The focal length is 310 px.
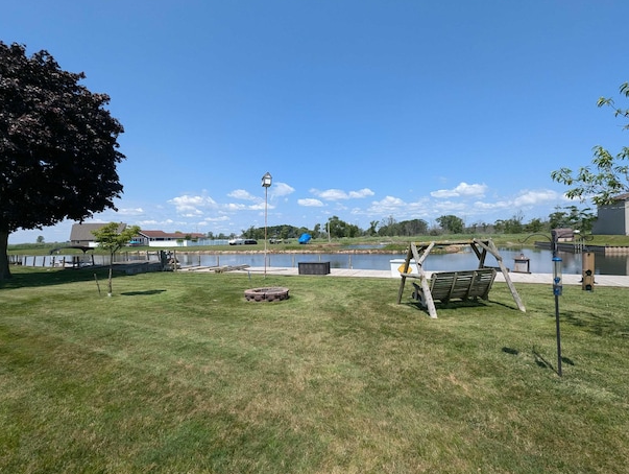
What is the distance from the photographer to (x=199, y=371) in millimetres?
4513

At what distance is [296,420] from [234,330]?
3615 mm

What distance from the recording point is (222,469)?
2583 mm

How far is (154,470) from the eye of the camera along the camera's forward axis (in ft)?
8.50

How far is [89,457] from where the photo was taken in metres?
2.74

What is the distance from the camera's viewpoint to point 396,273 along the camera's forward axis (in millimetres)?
15023

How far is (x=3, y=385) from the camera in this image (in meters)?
4.09

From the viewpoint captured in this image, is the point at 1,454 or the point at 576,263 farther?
the point at 576,263

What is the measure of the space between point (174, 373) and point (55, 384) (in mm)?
1500

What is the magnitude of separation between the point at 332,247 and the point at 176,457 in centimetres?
6656

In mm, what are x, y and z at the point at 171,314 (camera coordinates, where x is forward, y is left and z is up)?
(7908, 3696, -2016)

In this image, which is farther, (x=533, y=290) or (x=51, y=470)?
(x=533, y=290)

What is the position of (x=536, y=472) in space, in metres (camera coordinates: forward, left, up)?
(2.50, -1.80, -1.91)

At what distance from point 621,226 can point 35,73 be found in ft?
234

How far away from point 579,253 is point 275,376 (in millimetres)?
48965

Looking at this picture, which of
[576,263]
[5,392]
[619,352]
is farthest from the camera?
[576,263]

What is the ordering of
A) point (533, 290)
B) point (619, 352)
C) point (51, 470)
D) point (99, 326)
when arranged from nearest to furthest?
point (51, 470) → point (619, 352) → point (99, 326) → point (533, 290)

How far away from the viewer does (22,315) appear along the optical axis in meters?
7.92

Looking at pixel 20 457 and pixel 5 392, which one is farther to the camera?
pixel 5 392

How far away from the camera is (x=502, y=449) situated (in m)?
2.76

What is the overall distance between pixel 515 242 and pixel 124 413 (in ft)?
236

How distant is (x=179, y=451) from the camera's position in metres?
2.81

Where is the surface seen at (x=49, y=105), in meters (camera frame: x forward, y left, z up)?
(15.28, 13.23, 6.51)
